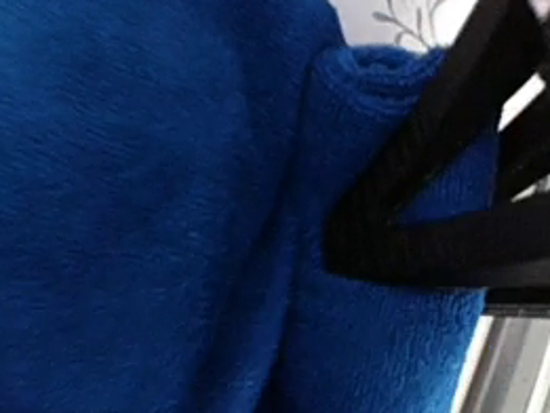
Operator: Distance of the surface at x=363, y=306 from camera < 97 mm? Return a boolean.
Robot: False
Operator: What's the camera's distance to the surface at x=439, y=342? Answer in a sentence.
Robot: The estimated depth of the surface at x=439, y=342 from the camera is 126 mm.
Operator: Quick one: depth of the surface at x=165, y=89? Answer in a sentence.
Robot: The depth of the surface at x=165, y=89 is 126 mm.
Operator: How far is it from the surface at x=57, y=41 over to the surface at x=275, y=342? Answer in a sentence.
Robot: From the surface at x=57, y=41 to the surface at x=275, y=342 it is 69 mm.
